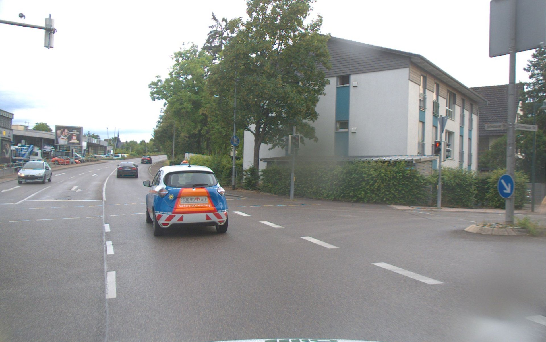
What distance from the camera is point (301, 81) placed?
97.0 ft

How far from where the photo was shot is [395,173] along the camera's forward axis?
22.7 metres

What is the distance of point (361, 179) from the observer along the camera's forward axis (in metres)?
23.0

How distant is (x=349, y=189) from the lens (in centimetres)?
2317

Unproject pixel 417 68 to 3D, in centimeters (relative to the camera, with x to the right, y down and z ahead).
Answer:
(874, -590, 2867)

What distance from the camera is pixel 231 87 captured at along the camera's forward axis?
97.3ft

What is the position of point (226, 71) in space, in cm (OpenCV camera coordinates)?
(-277, -503, 2506)

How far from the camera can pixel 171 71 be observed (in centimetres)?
5991

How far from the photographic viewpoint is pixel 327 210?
17.6 metres

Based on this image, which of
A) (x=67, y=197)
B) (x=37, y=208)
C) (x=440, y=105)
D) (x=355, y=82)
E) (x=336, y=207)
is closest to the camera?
(x=37, y=208)

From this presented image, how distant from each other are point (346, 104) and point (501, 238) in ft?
67.6

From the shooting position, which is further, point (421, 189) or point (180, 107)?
point (180, 107)

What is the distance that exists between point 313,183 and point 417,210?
19.3ft

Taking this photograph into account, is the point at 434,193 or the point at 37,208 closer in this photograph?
the point at 37,208

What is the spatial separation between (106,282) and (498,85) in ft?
174

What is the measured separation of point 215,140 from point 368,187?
34396mm

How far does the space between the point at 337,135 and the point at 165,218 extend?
72.8 ft

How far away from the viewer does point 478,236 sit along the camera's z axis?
10916mm

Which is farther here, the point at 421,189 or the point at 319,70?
the point at 319,70

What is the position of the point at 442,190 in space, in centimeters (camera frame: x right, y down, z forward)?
(762, 96, 2121)

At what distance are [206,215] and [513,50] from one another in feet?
29.2

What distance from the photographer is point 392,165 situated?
23.0 meters

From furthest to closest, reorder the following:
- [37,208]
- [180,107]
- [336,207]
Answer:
[180,107], [336,207], [37,208]
